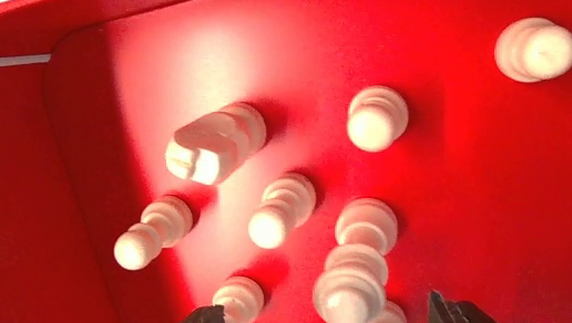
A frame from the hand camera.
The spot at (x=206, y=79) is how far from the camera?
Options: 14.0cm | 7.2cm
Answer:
14.0cm
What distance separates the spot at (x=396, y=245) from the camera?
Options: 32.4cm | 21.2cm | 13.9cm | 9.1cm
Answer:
13.9cm
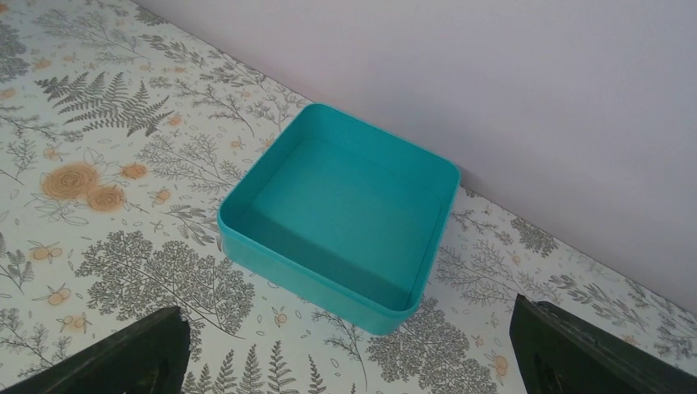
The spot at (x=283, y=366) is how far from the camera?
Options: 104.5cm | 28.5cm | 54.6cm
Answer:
28.5cm
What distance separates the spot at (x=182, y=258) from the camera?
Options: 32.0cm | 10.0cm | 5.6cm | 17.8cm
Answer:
32.0cm
